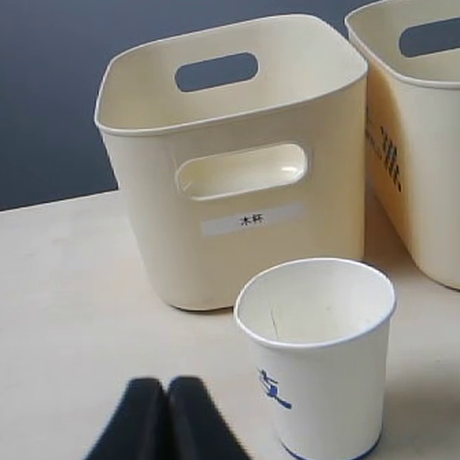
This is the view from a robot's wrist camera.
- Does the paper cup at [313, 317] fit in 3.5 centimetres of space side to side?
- no
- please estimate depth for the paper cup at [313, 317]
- 39.4 centimetres
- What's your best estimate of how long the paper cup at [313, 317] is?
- 11.1 centimetres
